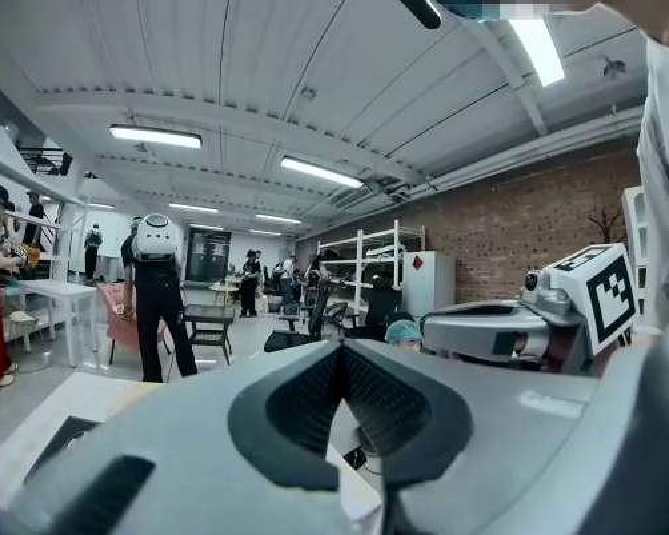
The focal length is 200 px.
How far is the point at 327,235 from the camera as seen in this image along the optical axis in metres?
5.920

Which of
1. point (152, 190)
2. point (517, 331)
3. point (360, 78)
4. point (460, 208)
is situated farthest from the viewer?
point (152, 190)

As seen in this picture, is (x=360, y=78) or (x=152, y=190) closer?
(x=360, y=78)

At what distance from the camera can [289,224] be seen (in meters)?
5.879

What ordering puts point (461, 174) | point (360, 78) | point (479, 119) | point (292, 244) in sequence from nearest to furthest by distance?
1. point (360, 78)
2. point (479, 119)
3. point (461, 174)
4. point (292, 244)

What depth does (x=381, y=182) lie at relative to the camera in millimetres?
3547

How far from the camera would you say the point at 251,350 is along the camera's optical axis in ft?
9.164

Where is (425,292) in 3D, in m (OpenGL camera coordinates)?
(1.186, -0.347, -2.515)

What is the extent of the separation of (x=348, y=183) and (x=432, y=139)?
4.389 feet

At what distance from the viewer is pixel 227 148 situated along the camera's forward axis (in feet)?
8.556

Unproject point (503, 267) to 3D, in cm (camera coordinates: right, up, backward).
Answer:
(214.9, -5.0, -214.7)

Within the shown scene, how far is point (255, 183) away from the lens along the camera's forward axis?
379.2 centimetres

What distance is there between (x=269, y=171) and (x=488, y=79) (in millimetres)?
3510

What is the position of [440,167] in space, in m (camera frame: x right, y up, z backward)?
(1.763, 1.626, -2.862)

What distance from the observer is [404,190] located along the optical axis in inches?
124.09

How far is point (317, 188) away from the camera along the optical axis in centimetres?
416.9

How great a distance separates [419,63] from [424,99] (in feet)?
1.502

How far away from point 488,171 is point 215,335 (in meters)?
4.047

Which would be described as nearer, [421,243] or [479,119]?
[479,119]

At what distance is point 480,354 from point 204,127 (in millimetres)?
3249

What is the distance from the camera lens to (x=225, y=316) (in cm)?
212.6

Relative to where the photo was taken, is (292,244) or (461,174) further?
(292,244)

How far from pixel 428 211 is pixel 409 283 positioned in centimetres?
138.3
